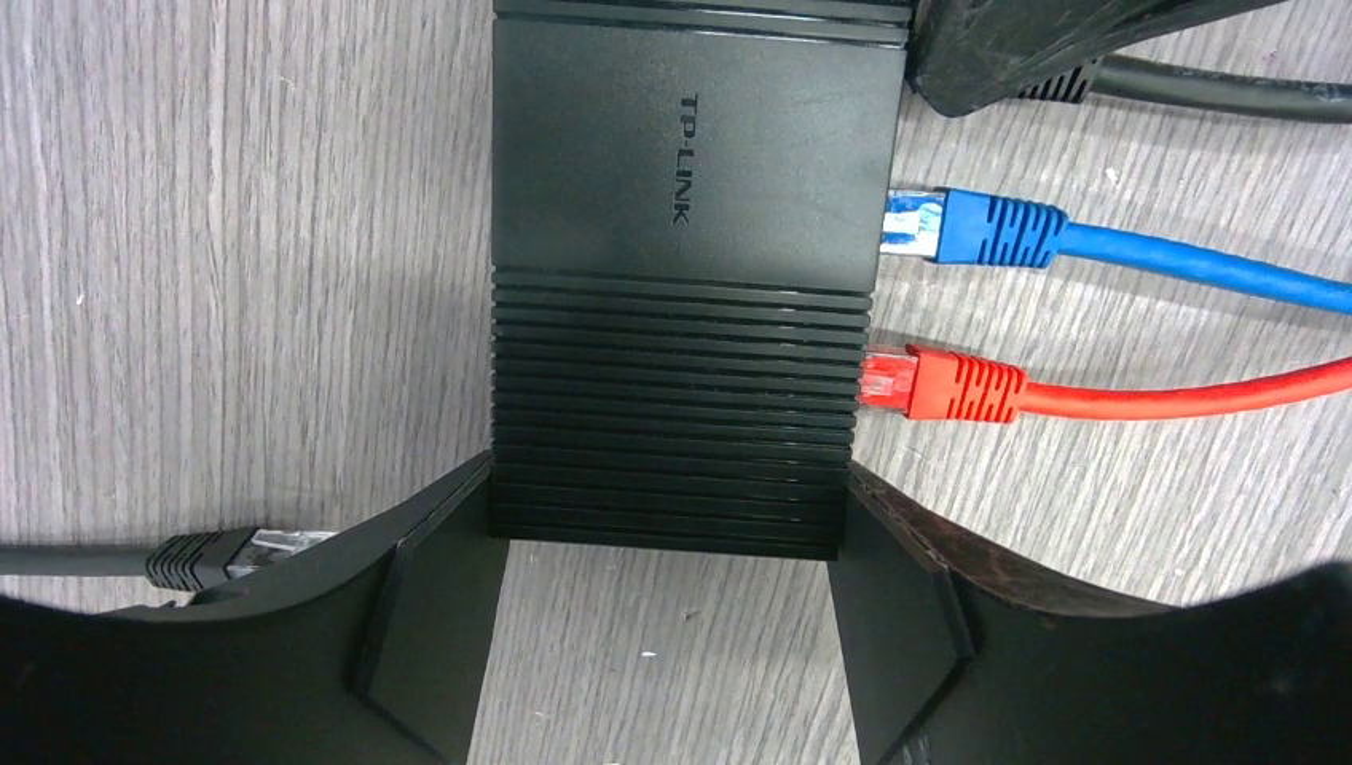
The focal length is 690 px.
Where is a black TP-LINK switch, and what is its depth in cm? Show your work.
Location: (686, 287)
Edge pixels: (491, 275), (875, 280)
Size in the image = √((875 - 491)² + (280 - 275)²) = 384 px
Actual size ≈ 6.4 cm
Distance from the camera = focal length × actual size / size in the image = 690 × 6.4 / 384 = 11.5 cm
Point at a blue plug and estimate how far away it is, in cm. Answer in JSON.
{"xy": [973, 227], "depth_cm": 12.0}
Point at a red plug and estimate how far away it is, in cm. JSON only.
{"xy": [941, 386], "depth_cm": 12.9}
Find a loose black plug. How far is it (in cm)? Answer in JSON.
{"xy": [208, 558], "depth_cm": 14.5}
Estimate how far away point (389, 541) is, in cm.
9.3
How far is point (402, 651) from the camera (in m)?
0.087
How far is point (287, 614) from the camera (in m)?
0.063
